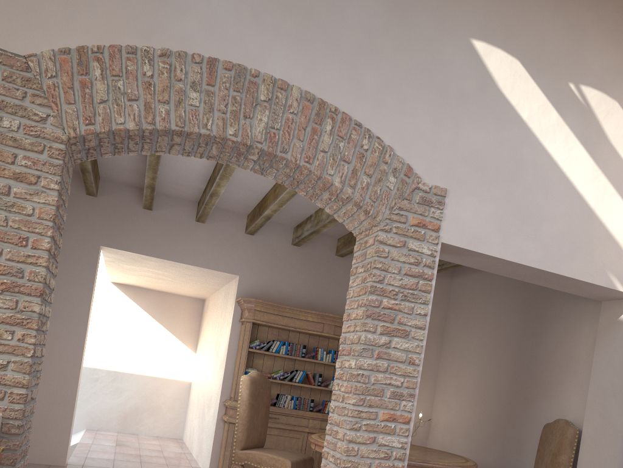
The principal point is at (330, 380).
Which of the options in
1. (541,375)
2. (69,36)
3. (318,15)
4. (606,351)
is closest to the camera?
(69,36)

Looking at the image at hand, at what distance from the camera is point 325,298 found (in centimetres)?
638

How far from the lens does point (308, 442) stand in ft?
19.9

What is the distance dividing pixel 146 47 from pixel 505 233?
2.43m

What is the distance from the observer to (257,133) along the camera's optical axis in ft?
10.2

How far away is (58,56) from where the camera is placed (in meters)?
2.77

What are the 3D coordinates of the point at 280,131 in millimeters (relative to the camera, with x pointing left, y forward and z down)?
(288, 3174, -1438)

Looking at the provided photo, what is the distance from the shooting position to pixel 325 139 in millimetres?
3261

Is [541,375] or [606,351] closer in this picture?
[606,351]

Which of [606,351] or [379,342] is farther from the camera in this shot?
[606,351]

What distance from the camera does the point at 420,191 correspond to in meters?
3.50

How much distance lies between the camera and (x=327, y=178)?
3.27 metres

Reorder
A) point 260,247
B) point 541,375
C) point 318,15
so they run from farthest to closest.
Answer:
1. point 260,247
2. point 541,375
3. point 318,15

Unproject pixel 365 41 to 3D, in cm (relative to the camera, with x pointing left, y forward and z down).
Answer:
(-21, 333, -205)

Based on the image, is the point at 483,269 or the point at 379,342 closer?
the point at 379,342

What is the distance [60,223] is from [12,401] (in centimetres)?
99

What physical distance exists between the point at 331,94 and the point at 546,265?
6.08 feet

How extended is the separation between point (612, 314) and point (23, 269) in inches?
164

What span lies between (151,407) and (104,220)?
145 inches

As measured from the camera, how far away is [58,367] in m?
5.46

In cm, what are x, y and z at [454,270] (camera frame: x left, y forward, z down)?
(-156, 695, -139)

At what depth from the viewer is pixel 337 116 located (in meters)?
3.29

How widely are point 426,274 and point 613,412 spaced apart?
1984 mm
